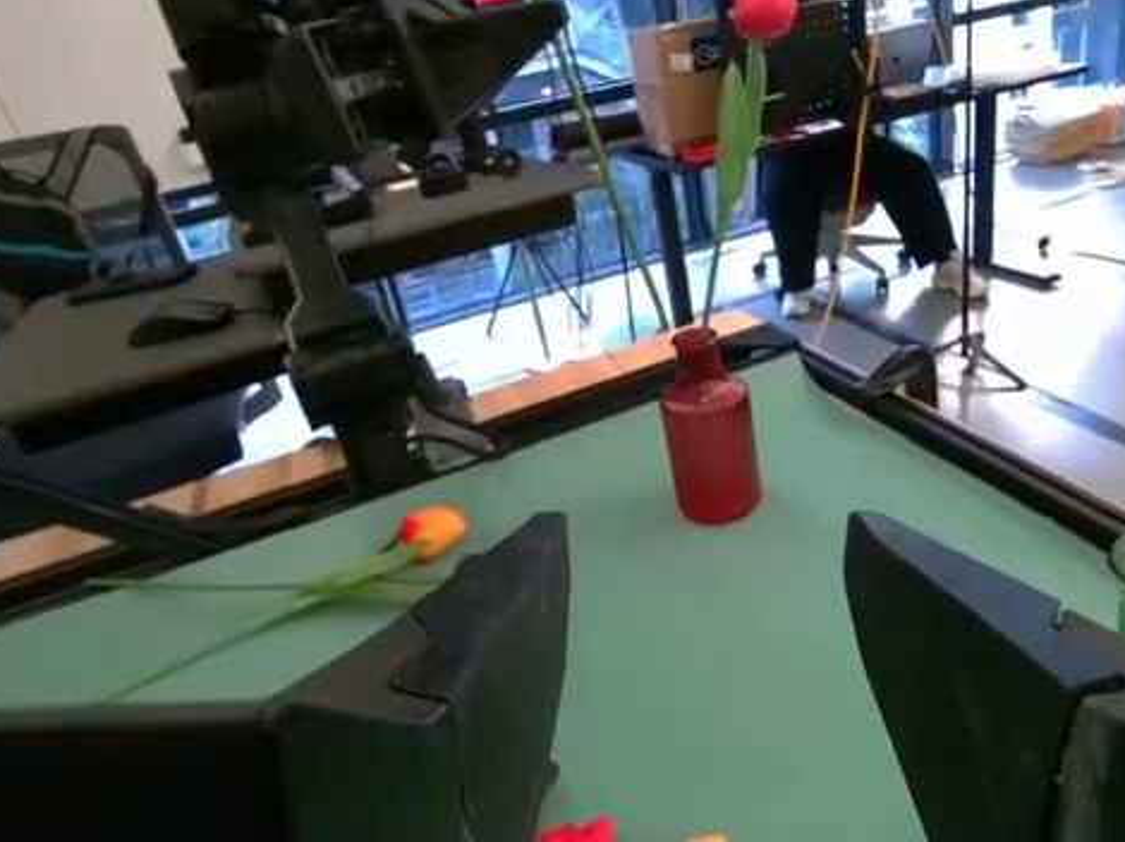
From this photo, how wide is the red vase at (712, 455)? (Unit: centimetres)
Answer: 5.4 centimetres
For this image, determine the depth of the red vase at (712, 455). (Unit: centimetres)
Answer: 50.4 centimetres
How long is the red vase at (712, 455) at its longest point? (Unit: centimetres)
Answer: 13.4 centimetres
